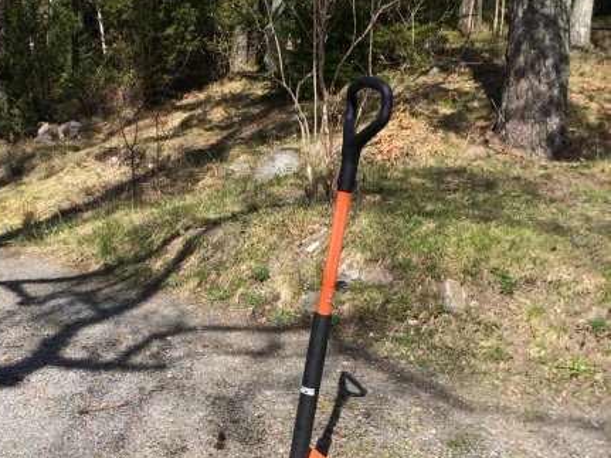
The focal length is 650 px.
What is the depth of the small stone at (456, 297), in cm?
530.1
